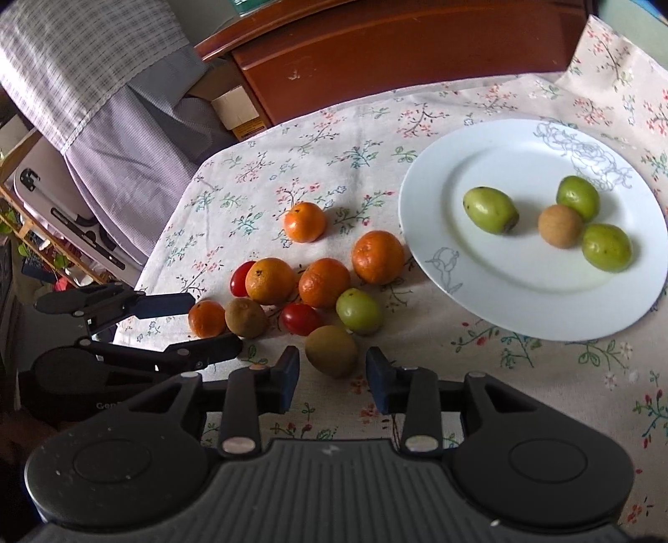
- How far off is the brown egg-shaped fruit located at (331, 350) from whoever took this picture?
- Approximately 16.0 cm.
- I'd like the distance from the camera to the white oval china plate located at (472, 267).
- Roughly 16.5 cm.
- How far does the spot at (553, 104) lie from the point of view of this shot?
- That's 22.1 cm.
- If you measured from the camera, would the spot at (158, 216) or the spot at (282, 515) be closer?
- The spot at (282, 515) is nearer the lens.
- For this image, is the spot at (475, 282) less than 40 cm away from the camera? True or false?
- True.
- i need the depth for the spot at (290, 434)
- I'd say 16.1 cm.
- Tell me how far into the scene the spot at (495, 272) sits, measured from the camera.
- It's 16.1 cm away.
